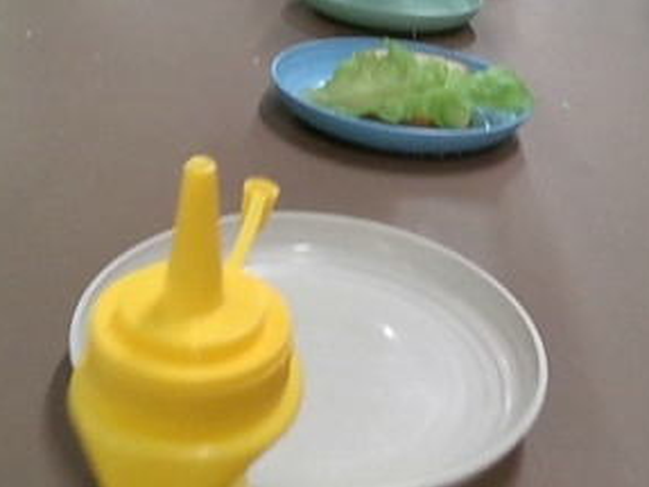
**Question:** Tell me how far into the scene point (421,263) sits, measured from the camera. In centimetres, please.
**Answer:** About 44.1 cm

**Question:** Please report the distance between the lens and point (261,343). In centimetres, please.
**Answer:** About 16.5 cm

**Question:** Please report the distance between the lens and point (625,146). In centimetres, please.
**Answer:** About 67.0 cm

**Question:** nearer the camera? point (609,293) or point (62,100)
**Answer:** Point (609,293)

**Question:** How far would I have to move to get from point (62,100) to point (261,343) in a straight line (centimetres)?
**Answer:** About 50.9 cm

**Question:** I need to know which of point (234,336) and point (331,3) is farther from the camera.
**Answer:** Point (331,3)

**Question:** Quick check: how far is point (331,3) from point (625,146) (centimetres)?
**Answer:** About 33.6 cm

